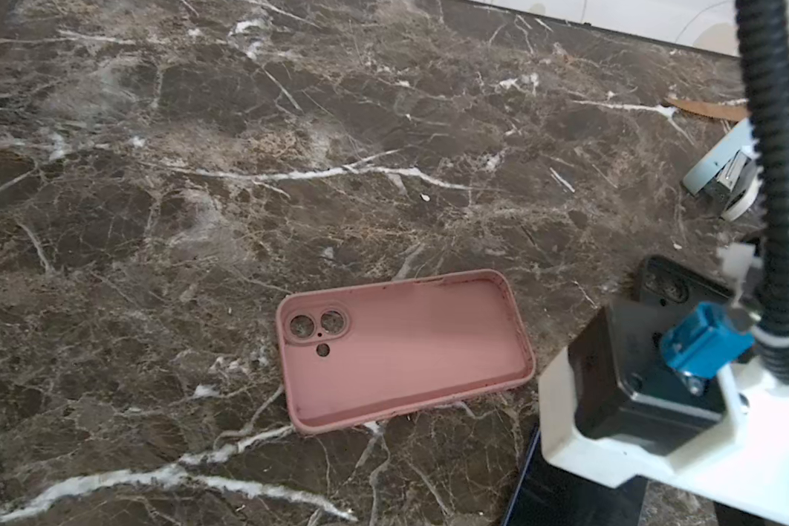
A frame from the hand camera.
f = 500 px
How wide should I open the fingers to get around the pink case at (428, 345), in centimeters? 7.5 cm
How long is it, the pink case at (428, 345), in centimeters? 15.1 cm
